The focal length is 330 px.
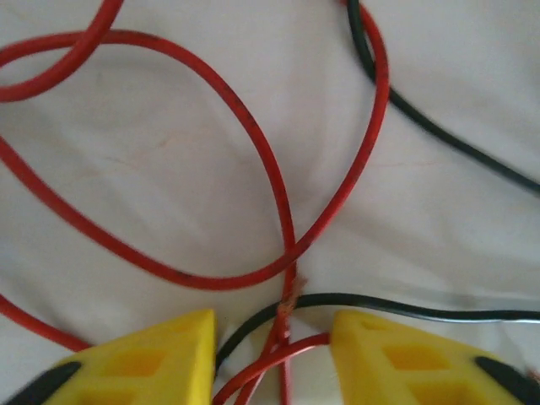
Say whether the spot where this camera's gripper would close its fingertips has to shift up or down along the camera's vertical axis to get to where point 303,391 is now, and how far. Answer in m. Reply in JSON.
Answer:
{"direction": "down", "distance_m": 0.020}

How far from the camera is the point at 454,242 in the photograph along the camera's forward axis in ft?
0.306

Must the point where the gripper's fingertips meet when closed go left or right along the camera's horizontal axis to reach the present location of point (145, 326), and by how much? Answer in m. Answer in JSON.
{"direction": "left", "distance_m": 0.037}

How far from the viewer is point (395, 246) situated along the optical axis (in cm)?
9.3

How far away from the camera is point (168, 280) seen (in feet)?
0.299

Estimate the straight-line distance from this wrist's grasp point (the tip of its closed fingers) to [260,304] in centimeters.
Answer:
0.8

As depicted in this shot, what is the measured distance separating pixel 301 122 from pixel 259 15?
0.030 metres

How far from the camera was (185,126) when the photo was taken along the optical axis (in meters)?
0.089

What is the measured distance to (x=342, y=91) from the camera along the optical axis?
0.294 ft

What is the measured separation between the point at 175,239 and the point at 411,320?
7.1 centimetres

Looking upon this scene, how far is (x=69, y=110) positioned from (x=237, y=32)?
50 mm

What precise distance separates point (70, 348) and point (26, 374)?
16mm

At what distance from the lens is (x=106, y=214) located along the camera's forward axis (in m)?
0.091

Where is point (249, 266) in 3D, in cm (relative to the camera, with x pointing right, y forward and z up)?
(-0.6, 9.3, -1.8)

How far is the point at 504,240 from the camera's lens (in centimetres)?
9.4

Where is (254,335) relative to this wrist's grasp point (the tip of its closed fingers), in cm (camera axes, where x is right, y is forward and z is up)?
(-0.6, 0.0, -0.3)

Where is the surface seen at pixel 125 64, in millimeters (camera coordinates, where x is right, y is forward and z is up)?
(-39, 88, 37)

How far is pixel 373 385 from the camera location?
0.060m

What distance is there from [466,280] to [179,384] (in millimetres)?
81

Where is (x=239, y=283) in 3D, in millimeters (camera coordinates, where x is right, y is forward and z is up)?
(-9, 91, -22)

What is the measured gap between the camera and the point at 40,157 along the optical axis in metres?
0.089

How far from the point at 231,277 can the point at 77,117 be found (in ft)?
0.197
